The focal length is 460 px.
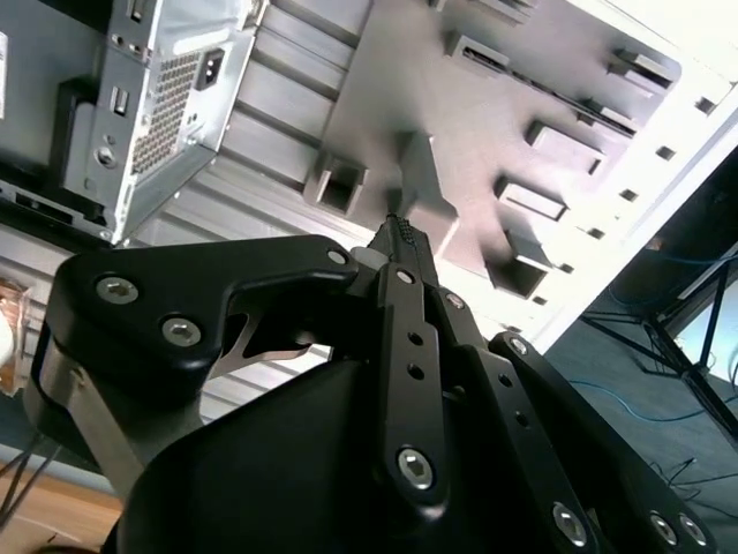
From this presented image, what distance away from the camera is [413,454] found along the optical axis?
68 millimetres

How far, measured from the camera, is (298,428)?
0.235ft

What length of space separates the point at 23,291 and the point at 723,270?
56.73 inches

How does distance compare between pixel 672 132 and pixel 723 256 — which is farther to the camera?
pixel 723 256

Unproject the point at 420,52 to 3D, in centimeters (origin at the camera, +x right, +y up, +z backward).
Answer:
(3.7, 15.4, -31.7)

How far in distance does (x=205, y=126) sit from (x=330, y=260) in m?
0.28

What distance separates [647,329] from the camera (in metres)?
1.32

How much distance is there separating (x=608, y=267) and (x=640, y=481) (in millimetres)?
362

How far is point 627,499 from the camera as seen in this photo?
0.270 ft

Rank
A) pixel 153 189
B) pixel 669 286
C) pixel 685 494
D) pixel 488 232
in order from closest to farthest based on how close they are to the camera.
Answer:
pixel 153 189
pixel 488 232
pixel 669 286
pixel 685 494

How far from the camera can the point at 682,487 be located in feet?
6.25

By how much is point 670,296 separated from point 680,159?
1142 millimetres

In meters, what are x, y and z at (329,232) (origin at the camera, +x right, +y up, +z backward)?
(-0.034, 0.036, -0.401)

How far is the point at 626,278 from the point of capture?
4.441 ft

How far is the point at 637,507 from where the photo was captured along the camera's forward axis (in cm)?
8.0

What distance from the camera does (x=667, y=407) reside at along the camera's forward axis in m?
1.66

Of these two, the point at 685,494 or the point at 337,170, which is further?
the point at 685,494

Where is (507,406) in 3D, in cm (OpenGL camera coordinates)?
(2.7, -2.6, -8.7)

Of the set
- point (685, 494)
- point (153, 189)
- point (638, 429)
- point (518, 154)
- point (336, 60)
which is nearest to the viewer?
point (153, 189)

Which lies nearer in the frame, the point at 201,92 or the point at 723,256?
the point at 201,92

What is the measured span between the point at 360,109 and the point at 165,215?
0.20m

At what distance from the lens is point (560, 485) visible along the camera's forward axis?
7.3 cm

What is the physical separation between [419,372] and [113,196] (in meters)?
0.18
